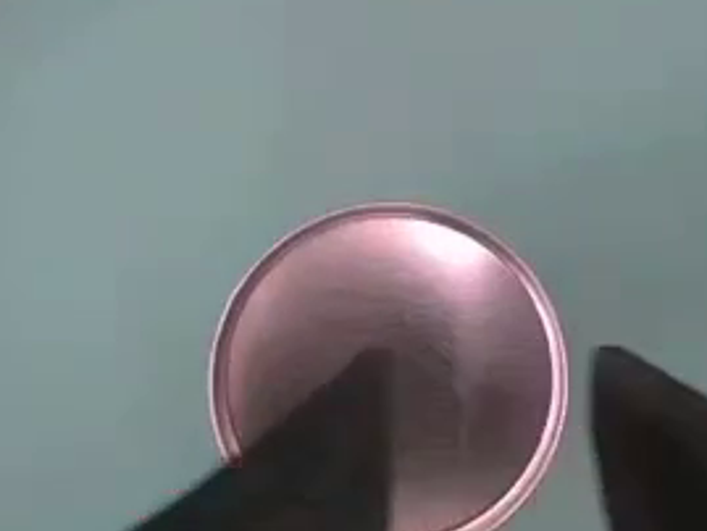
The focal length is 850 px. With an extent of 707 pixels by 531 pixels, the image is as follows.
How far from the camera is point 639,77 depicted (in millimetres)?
263

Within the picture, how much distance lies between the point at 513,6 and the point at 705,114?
0.070m

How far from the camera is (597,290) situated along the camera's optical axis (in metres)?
0.260

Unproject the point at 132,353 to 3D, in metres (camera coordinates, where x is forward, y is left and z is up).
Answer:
(0.258, 0.064, -0.026)

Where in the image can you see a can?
(390, 379)

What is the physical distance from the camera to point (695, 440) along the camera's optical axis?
2.99 inches

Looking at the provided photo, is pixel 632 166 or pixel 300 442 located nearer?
pixel 300 442

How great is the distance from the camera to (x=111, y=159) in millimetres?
260

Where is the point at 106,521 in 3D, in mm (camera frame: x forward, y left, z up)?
(257, 71, -74)

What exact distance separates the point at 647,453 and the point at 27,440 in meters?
0.216

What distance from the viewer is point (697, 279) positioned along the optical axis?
26.1 centimetres

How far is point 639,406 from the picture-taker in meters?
0.085

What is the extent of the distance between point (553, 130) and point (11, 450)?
18.8cm

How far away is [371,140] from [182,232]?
63 mm

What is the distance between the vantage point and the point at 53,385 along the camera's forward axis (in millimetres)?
258

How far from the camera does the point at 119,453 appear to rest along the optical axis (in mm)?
257

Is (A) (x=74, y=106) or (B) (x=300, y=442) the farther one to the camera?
(A) (x=74, y=106)
